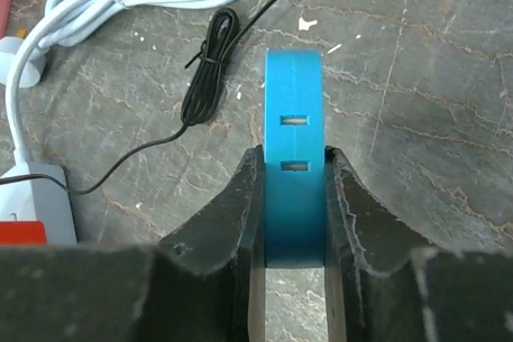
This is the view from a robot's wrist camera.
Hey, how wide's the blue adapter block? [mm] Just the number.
15

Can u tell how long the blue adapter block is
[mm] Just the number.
60

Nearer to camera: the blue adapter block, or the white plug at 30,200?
blue adapter block

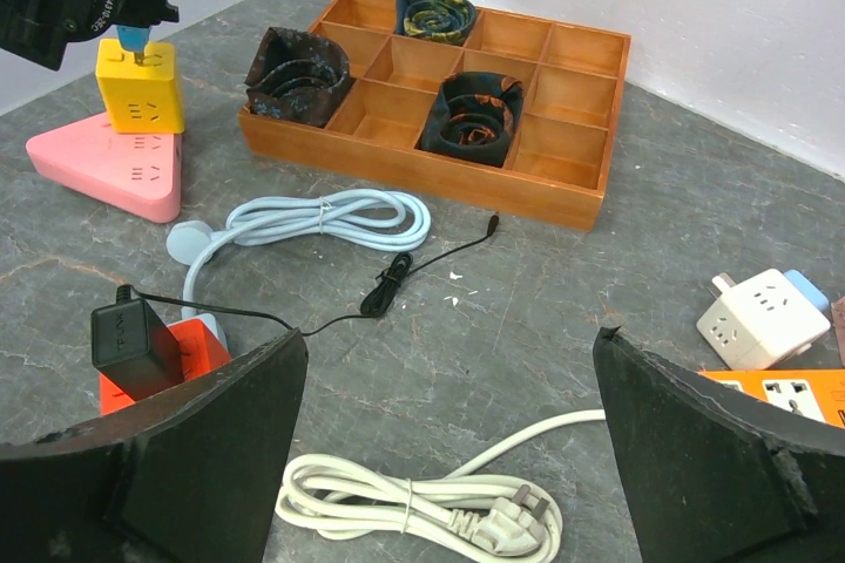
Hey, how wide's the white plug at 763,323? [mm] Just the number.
72

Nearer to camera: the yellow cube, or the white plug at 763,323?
white plug

